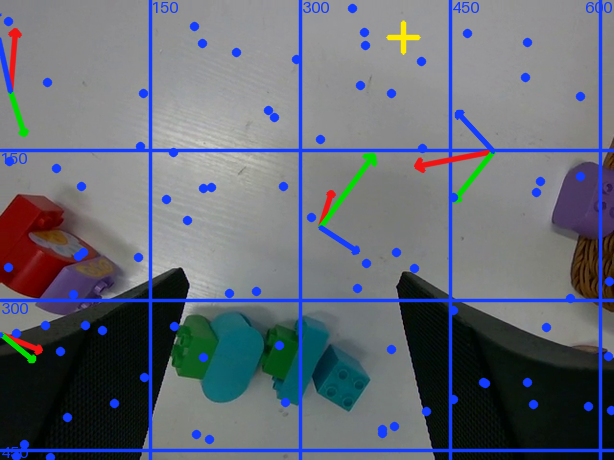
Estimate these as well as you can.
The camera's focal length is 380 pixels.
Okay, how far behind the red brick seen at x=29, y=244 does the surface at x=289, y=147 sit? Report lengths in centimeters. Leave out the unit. 7.4
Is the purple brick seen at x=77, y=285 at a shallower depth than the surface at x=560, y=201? Yes
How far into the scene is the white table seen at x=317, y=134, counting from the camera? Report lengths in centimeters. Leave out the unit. 32.0
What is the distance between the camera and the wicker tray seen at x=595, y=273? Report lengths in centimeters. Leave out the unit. 32.9
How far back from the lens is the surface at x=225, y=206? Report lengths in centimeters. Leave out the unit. 31.5
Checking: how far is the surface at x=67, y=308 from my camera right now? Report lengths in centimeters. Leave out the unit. 25.1
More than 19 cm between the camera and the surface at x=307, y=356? Yes
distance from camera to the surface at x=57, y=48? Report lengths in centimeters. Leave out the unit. 29.4
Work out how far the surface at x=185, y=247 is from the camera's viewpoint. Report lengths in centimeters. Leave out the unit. 31.3
